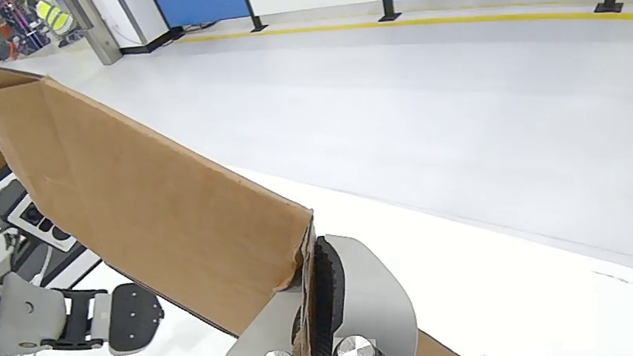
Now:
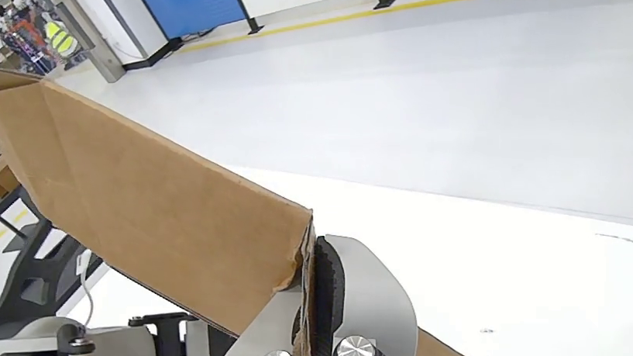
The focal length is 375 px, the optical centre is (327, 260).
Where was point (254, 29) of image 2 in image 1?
[257, 27]
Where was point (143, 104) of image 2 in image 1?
[138, 90]
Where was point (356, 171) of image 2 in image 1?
[350, 179]
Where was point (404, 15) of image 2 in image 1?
[409, 30]
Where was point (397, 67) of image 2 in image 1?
[398, 81]
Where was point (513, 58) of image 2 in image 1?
[511, 84]
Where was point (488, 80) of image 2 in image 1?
[486, 103]
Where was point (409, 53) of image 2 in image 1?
[410, 68]
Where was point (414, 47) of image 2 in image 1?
[415, 63]
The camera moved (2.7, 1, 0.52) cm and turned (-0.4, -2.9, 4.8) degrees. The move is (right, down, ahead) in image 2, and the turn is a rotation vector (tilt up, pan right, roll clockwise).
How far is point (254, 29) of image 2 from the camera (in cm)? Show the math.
Same point in image 1: (257, 27)
Lens distortion: too large to triangulate
Depth by eye ≈ 325.3 cm
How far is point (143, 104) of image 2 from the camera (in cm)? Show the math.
Same point in image 1: (138, 90)
Lens distortion: small
With the camera's turn undone = (138, 90) rotated by (0.4, 2.9, -4.8) degrees = (147, 106)
Disparity in x = 147 − 143 = 4 px, too small to triangulate
Depth by eye ≈ 319.2 cm
